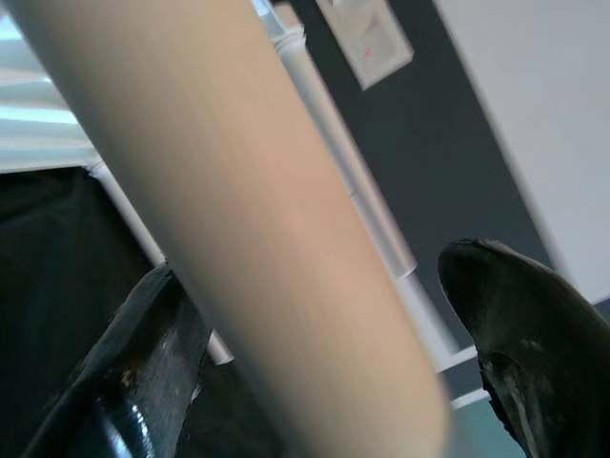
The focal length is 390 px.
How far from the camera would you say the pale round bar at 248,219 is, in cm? 6.1
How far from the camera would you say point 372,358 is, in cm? 6.8
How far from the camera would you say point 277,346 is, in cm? 6.5
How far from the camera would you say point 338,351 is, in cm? 6.5
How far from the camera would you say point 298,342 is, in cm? 6.4
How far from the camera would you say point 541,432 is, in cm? 6.4
